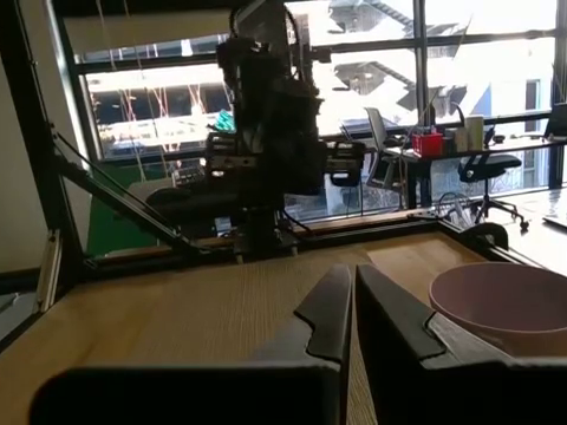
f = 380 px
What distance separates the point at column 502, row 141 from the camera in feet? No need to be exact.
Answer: 9 feet
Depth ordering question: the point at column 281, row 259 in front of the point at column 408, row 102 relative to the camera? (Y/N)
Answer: Y
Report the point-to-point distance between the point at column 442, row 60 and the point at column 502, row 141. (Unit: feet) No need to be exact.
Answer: 3 feet
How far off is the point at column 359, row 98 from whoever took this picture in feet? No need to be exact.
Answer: 11 feet
